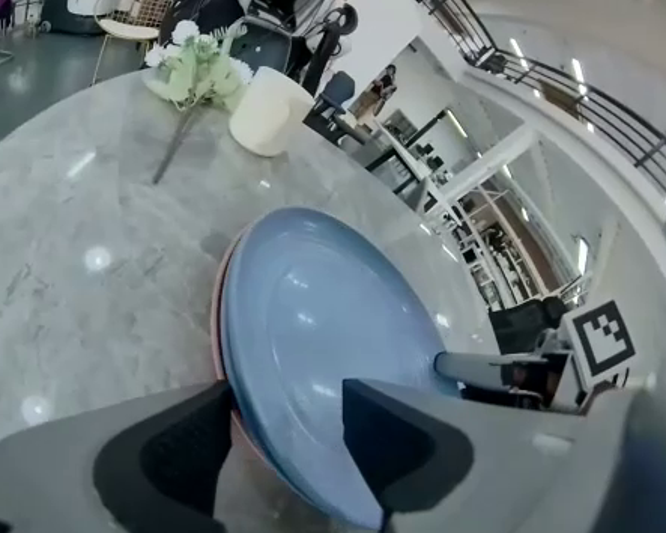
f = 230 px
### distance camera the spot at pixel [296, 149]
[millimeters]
It's roughly 363 mm from the lens.

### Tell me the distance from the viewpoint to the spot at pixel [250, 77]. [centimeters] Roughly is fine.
About 28 cm from the camera.

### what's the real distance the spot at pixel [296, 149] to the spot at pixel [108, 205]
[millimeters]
309 mm or so.

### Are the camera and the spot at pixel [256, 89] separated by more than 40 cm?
No.

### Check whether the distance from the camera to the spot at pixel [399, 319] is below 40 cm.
Yes.

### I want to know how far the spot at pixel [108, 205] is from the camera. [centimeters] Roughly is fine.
About 12 cm from the camera.

